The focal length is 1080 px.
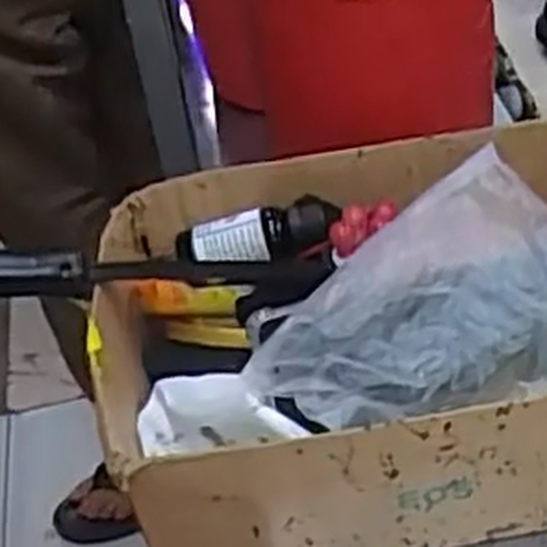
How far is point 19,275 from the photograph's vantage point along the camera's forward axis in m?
0.526

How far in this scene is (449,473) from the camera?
1.508 ft

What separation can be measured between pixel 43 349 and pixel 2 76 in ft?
2.204

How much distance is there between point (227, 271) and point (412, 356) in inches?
5.03

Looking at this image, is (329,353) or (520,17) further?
(520,17)

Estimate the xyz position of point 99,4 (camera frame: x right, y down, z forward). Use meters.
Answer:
(-0.172, -0.267, 1.124)

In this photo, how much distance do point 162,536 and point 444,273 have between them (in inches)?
6.75

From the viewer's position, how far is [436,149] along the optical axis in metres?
0.587

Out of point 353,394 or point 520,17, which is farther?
point 520,17

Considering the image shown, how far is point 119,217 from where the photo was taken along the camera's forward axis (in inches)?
22.81

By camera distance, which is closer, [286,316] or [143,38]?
[286,316]

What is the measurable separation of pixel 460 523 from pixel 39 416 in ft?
4.011

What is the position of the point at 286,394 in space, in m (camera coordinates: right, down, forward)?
(0.006, 0.054, 0.481)

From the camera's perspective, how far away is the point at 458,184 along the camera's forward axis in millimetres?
497

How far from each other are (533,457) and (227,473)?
0.133 m

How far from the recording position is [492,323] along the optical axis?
48.6 cm

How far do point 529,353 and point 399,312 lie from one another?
66mm

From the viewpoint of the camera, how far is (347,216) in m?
0.559

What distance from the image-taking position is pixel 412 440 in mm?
445

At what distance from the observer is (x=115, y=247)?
582mm

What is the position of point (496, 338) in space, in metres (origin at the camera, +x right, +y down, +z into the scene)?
(0.102, 0.030, 0.486)
